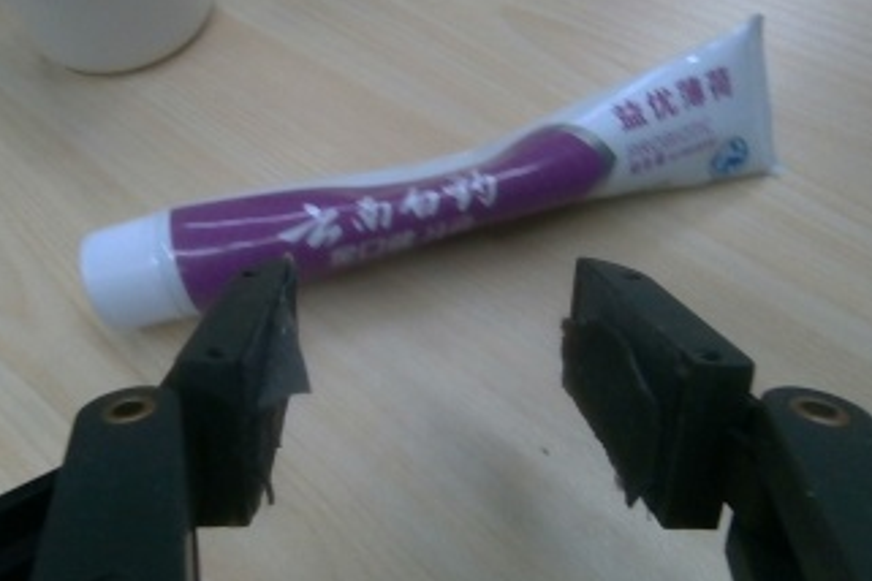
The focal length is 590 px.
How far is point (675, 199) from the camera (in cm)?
17.3
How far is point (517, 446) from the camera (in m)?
0.141
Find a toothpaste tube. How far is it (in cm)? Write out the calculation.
Position in the image: (675, 131)
Edges: (97, 310), (765, 92)
Span in the image = √((765 - 97)² + (310 - 92)²) = 703 px
True span ≈ 18.8 cm
Depth = focal length · true span / span in the image = 590 · 18.8 / 703 = 15.8 cm
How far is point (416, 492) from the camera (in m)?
0.137
